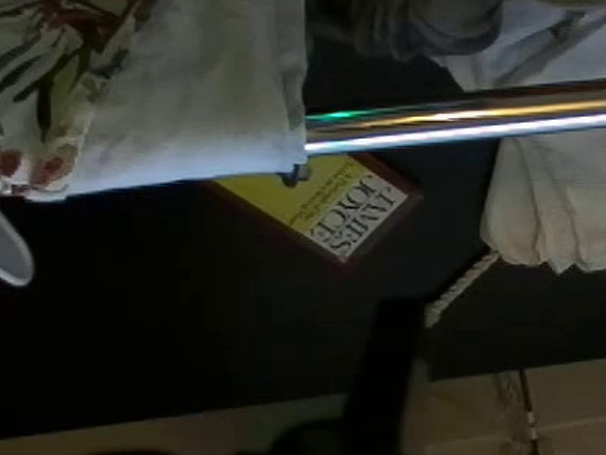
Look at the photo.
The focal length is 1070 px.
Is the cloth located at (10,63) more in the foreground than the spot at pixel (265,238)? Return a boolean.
true

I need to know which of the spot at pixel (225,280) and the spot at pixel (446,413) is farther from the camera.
the spot at pixel (446,413)

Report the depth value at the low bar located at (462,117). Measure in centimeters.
about 44.5 centimeters

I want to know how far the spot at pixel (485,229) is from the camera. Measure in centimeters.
about 98.1 centimeters

